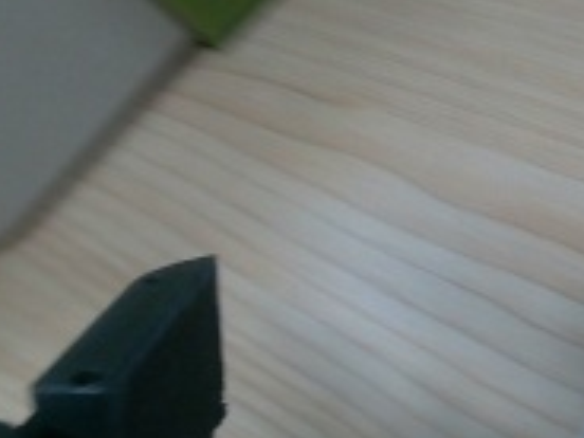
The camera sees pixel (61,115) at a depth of nineteen centimetres.
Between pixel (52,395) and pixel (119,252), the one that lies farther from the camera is pixel (119,252).
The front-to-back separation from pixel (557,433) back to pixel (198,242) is five centimetres.
